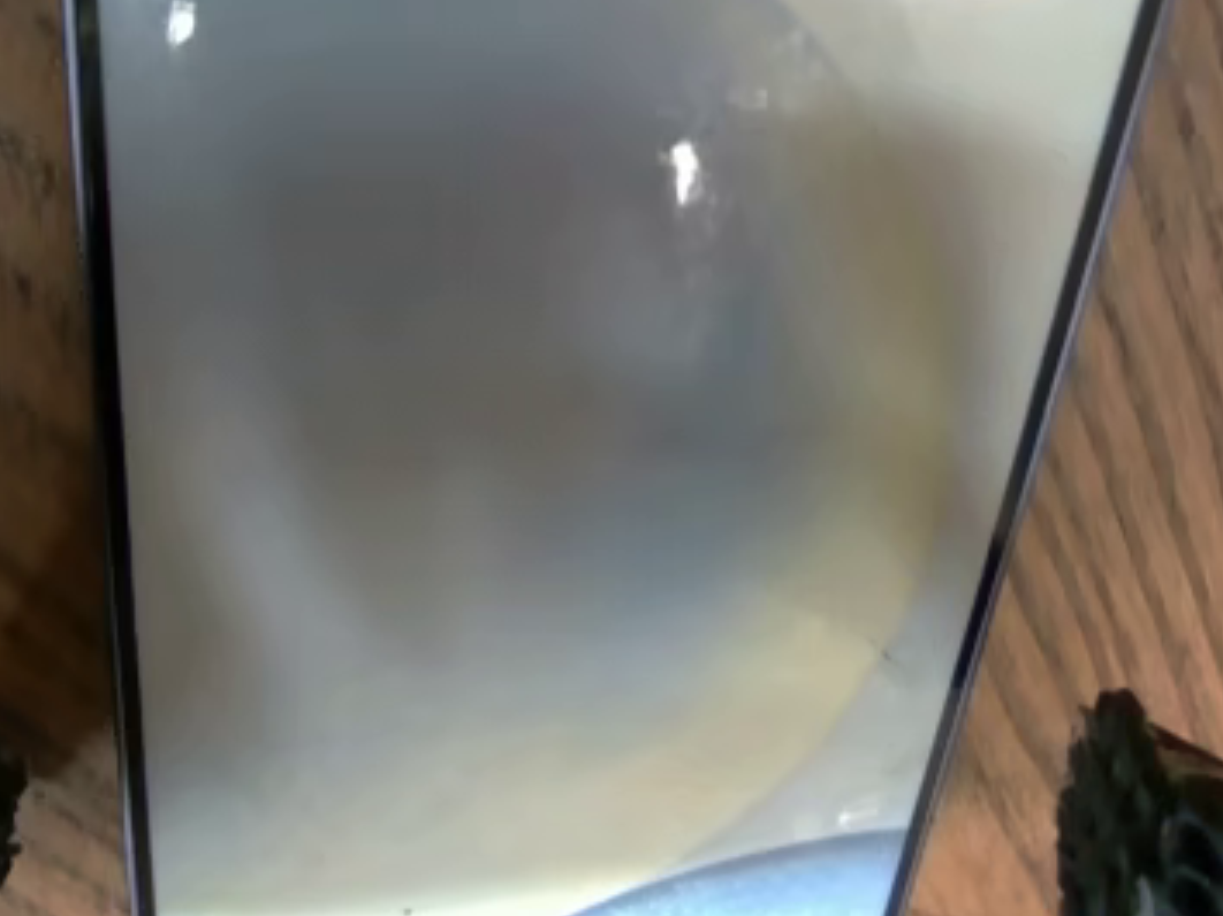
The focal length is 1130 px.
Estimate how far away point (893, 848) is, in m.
0.12
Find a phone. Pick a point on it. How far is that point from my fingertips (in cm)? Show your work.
Where the fingertips would meet: pixel (537, 769), depth: about 9.5 cm
Phone: pixel (609, 53), depth: about 8.2 cm
Ahead = object depth - fingertip depth = 8.2 - 9.5 = -1.3 cm
Right of the fingertips: about 0.5 cm
Down from the fingertips: about -5.7 cm
Straight-line distance = sqrt(ahead^2 + right^2 + down^2) = sqrt((-1.3)^2 + 0.5^2 + (-5.7)^2) = 5.9 cm
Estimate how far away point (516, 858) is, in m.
0.11
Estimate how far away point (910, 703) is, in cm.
11.1
